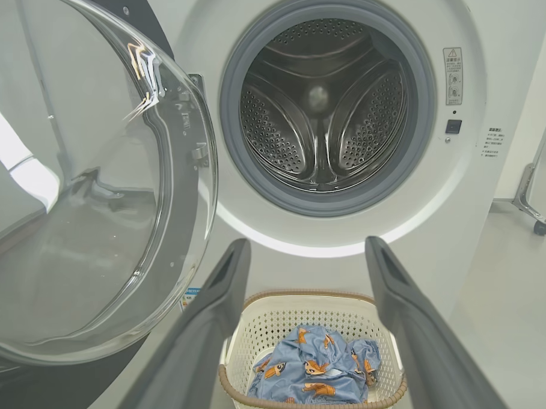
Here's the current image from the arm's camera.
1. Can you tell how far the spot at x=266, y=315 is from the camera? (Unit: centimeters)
Around 58.8 centimeters.
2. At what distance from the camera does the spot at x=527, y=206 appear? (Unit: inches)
43.4 inches, roughly.
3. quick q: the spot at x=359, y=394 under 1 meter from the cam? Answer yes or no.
yes
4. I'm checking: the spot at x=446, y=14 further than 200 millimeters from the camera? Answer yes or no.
yes
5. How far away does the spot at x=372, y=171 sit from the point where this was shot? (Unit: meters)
That's 0.513 meters.
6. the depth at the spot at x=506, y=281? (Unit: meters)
It's about 0.787 meters away.
